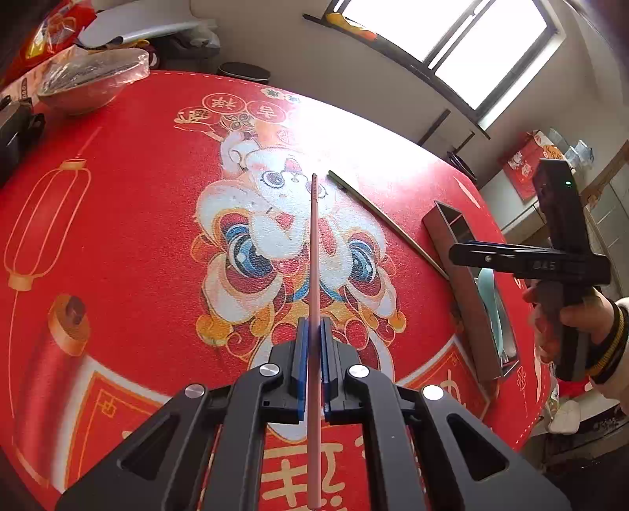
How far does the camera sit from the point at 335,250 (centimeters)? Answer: 24.4 centimeters
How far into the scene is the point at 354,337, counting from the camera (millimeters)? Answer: 201 millimeters
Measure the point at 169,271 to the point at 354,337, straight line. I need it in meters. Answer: 0.161 meters
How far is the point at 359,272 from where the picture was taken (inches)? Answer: 9.5 inches
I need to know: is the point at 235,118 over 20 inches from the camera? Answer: No
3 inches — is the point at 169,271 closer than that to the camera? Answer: No
